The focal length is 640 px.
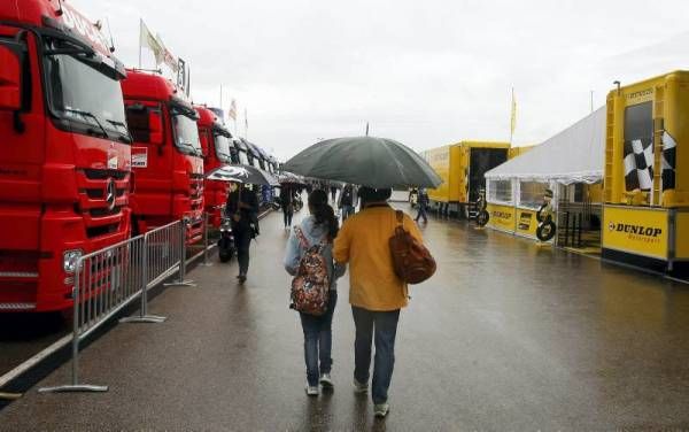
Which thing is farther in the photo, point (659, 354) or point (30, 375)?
point (659, 354)

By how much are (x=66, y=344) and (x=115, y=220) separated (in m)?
1.66

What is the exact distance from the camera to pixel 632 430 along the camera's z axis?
454cm

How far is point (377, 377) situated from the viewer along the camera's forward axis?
4.65 meters

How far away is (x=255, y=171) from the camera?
1059 centimetres

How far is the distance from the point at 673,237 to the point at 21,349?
11.2 m

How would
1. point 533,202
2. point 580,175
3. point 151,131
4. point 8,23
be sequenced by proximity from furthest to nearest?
point 533,202 > point 580,175 > point 151,131 > point 8,23

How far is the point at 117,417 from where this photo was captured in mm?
4539

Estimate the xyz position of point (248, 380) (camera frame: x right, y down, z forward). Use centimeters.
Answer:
(-82, 141, 544)

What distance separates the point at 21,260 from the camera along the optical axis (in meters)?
6.27

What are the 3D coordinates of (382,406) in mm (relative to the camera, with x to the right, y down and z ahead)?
(281, 1390, 4652)

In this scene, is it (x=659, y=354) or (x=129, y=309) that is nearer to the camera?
(x=659, y=354)

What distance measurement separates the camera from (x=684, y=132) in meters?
12.1

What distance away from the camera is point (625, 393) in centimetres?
535

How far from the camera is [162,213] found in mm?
11492

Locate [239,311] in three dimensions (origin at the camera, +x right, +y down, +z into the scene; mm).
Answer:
(-1375, 1255, 8320)

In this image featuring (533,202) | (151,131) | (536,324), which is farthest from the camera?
(533,202)

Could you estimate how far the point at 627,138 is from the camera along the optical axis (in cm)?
1365

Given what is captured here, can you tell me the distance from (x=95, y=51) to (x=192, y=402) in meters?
4.39

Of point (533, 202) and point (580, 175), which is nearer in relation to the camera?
point (580, 175)

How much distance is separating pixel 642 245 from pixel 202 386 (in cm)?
1076

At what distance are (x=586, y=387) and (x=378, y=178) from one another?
2.71 meters

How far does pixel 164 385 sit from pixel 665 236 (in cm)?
1041
